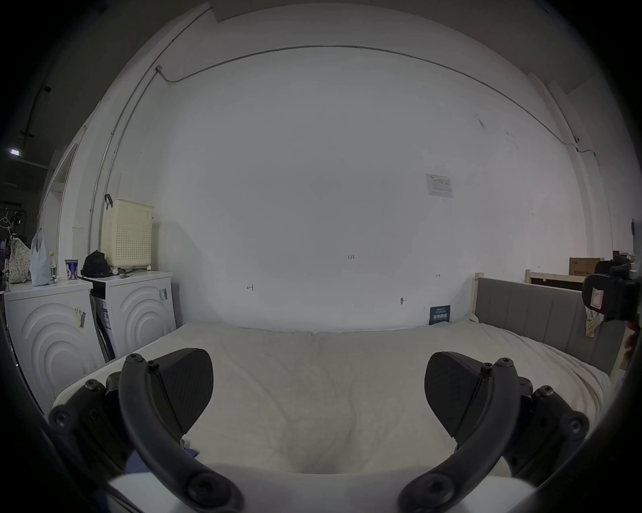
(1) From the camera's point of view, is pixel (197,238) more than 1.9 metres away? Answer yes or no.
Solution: No.
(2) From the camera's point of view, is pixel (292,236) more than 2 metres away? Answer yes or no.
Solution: No.
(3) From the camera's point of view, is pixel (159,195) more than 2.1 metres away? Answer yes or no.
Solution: No.
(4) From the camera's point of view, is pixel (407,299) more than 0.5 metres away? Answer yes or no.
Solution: Yes.
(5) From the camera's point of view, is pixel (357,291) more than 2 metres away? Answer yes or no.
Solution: No.
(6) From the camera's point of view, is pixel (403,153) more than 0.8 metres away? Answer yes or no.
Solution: Yes.
